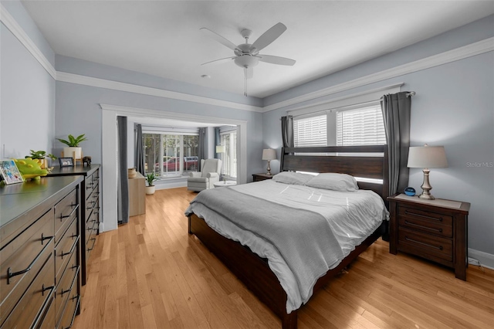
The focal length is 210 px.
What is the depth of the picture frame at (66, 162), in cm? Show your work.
Edges: (59, 162), (73, 161)
Actual size: about 18.1 cm
Size in the image = sqrt((73 - 59)^2 + (162 - 161)^2) = 14 px
Depth = focal length * actual size / size in the image = 210 * 18.1 / 14 = 271.5 cm
